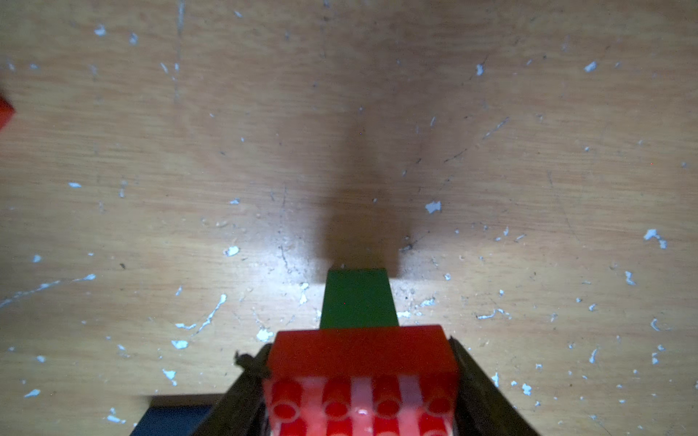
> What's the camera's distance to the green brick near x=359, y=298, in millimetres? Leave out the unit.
114
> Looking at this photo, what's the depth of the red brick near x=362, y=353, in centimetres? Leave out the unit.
7.9
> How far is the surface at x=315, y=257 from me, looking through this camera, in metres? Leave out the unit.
0.128
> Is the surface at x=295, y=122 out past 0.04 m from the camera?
yep
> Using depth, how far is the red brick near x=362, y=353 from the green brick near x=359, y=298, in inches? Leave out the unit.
1.4
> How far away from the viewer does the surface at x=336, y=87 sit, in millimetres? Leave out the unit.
102
